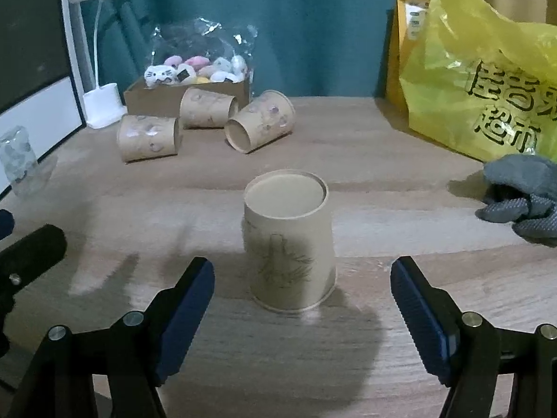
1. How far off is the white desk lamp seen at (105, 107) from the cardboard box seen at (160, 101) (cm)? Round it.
17
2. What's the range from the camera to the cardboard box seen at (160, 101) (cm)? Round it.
50
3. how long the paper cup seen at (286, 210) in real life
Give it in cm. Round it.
10
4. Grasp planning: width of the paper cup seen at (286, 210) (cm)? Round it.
6
